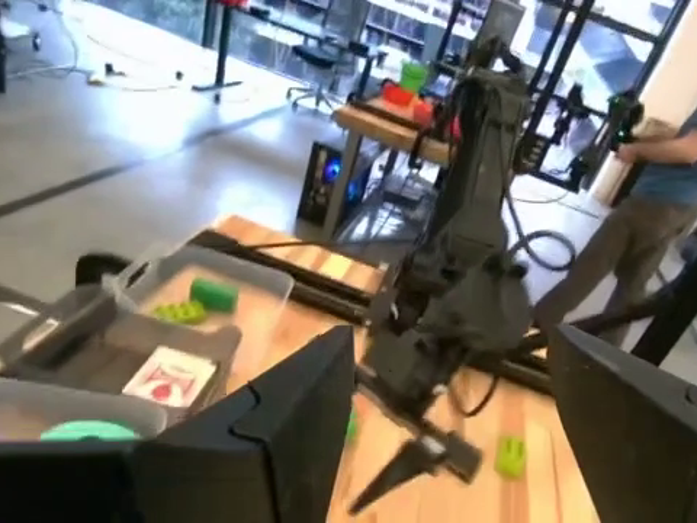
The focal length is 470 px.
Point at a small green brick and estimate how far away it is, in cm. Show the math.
Pixel: (510, 451)
Edge pixels: (510, 436), (510, 478)
Size in the image = 478 - 436 = 42 px
Real size ≈ 5.3 cm
Depth = focal length * real size / size in the image = 470 * 5.3 / 42 = 59.3 cm
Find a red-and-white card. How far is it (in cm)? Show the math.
Pixel: (169, 382)
Edge pixels: (141, 369), (204, 387)
Size in the image = sqrt((204 - 141)^2 + (387 - 369)^2) = 66 px
Real size ≈ 7.5 cm
Depth = focal length * real size / size in the image = 470 * 7.5 / 66 = 53.4 cm
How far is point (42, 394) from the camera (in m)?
0.420
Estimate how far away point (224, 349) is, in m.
0.553
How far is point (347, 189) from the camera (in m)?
2.102
